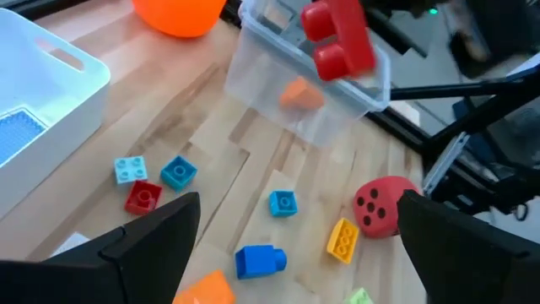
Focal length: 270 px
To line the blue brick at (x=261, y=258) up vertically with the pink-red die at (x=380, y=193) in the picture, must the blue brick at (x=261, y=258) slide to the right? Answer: yes
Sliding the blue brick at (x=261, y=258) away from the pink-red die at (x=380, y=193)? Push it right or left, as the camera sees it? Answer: left
